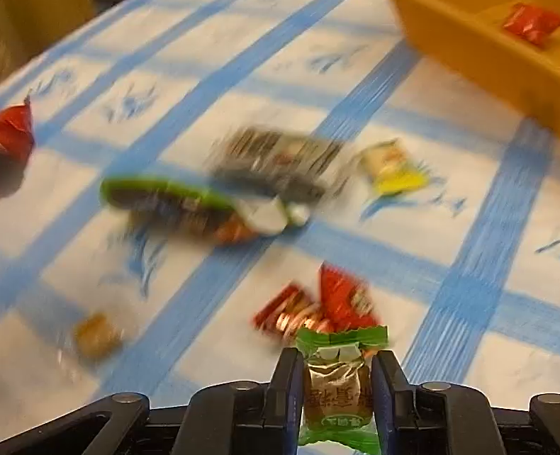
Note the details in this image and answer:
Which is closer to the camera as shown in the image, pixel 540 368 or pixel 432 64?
pixel 540 368

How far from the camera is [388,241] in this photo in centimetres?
27.2

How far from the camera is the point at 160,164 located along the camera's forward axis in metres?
0.349

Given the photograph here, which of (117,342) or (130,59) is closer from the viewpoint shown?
(117,342)

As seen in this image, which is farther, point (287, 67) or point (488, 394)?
point (287, 67)

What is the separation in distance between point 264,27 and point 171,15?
4.96 inches

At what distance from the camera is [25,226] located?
33.2 cm

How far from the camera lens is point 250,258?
0.916ft

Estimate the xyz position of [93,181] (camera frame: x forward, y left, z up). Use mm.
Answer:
(351, 129, 32)

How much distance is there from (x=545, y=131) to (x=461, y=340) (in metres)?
0.169

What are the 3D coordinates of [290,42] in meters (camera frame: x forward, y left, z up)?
(0.435, -0.007, 0.158)

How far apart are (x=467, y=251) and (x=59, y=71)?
0.426 metres

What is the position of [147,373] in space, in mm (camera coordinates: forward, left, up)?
(242, 64, -69)

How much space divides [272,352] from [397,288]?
68mm

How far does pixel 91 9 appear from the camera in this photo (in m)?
0.965

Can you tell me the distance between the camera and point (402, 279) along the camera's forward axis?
10.01 inches

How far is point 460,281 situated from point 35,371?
0.732ft

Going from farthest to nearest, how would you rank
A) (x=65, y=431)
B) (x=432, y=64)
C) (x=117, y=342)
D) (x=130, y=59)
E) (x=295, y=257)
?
(x=130, y=59)
(x=432, y=64)
(x=295, y=257)
(x=117, y=342)
(x=65, y=431)

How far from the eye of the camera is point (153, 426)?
0.281 ft

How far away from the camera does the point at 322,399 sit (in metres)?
0.128

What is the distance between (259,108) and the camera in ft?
1.227

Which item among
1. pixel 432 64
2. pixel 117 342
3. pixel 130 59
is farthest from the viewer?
pixel 130 59

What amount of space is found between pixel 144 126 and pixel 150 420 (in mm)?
325
